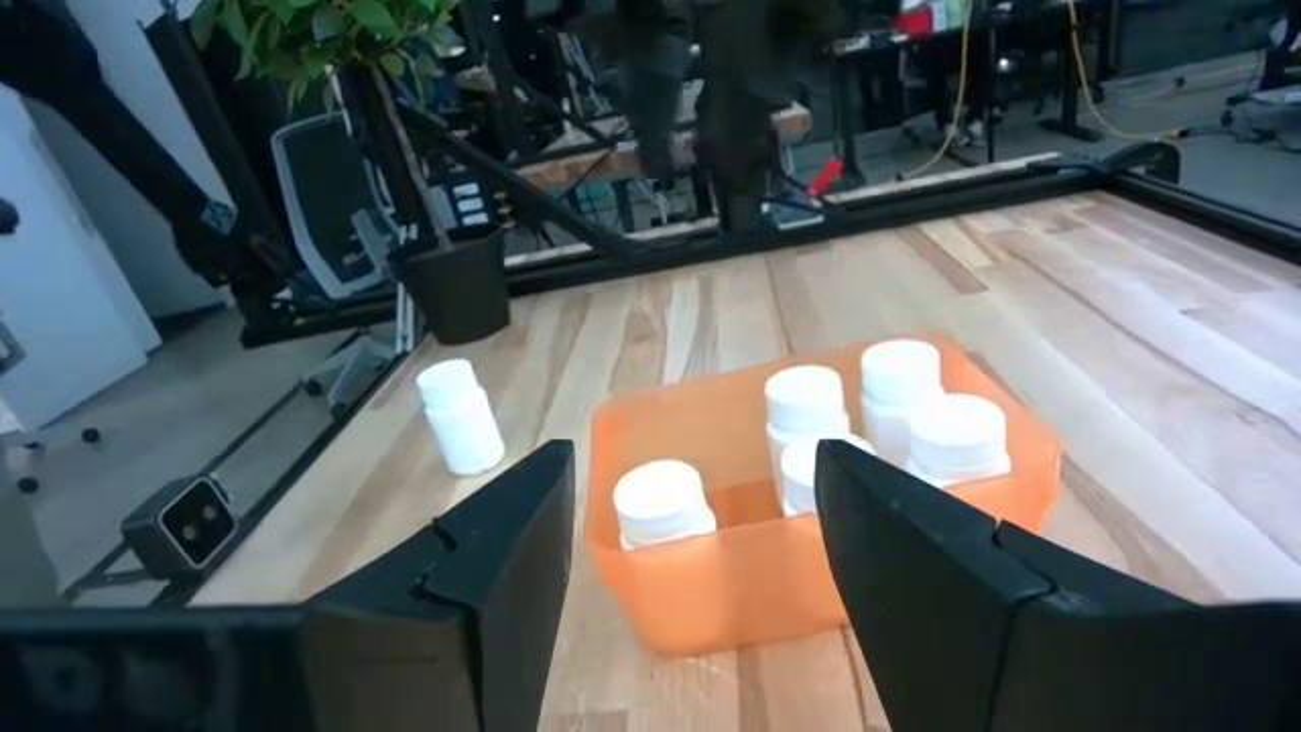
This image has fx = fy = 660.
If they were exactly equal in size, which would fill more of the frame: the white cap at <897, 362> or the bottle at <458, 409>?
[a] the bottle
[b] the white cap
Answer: b
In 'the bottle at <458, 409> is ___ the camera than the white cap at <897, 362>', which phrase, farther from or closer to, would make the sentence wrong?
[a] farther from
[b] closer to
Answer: b
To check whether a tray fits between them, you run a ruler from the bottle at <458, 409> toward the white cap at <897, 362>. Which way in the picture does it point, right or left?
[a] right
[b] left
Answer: a
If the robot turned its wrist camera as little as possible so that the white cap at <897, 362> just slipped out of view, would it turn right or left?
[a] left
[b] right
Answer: a
